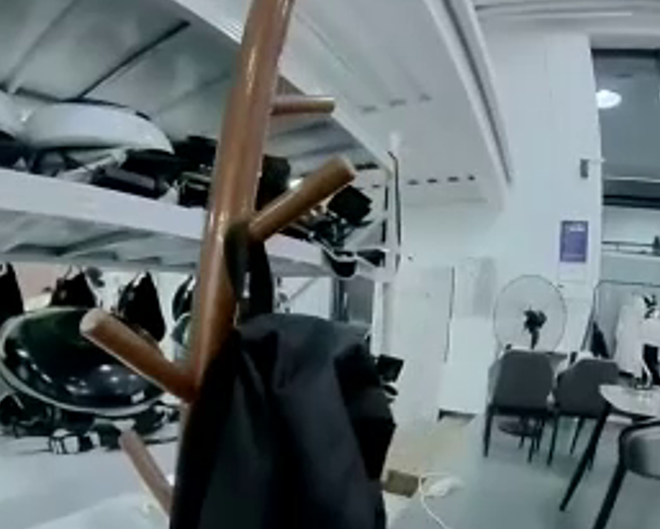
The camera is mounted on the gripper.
farther from camera: the point at x=527, y=386 or the rack at x=245, y=127? Tell me briefly.
=> The point at x=527, y=386 is the farther one.
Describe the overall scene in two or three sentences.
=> A brown wooden coat stand with angled pegs stands in the foreground, with a black fabric item hanging from it. Behind it on the left are white metal shelves loaded with dark and pale equipment. On the right, a bright room with white walls holds dark chairs, a table and a standing fan.
Please report the distance between the lens and the point at x=237, y=183. Tell me briefly.
=> Its depth is about 26.7 cm.
What's the additional depth of the point at x=437, y=496 compared with the point at x=255, y=142? Tell me briefly.
=> By about 167.7 cm.
How distant is the rack at x=245, y=127 from the point at x=255, y=142? Tell me briefly.
=> It comes to 1.3 cm.
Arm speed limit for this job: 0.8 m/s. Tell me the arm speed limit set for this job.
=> The arm speed limit is 0.8 m/s.
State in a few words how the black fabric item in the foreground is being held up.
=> Hanging from a wooden peg
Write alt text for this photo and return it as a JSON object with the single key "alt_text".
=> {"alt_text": "A wooden coat stand holding a black fabric item, in front of white storage shelves and a seating area with dark chairs and a fan."}
